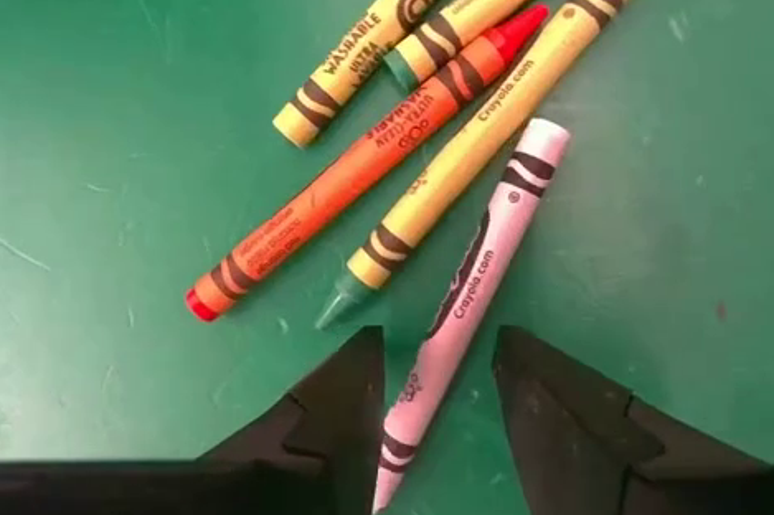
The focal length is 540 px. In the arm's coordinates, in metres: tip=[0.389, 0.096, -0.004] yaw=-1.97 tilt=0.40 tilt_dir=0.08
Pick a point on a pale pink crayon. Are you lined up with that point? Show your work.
Pale pink crayon: pixel (461, 302)
Spot straight below the gripper: (445, 350)
Error right in the picture ≈ 0.004 m
Error up in the picture ≈ 0.010 m
Picture right, in the arm's axes = (cos(yaw), sin(yaw)) = (cos(-1.97), sin(-1.97)) = (-0.389, -0.921)
Picture up, in the arm's axes = (-sin(yaw), cos(yaw)) = (0.921, -0.389)
Move = error right × picture right + error up × picture up = 0.004 × (-0.389, -0.921) + 0.010 × (0.921, -0.389) = (0.008, -0.008) m
Goal = tip + move = (0.389, 0.096) + (0.008, -0.008) = (0.397, 0.088) m
Length of the move = √(0.008² + (-0.008)²) = 0.011 m
Lined up (within 0.02 m)? 0.011 < 0.02, so yes
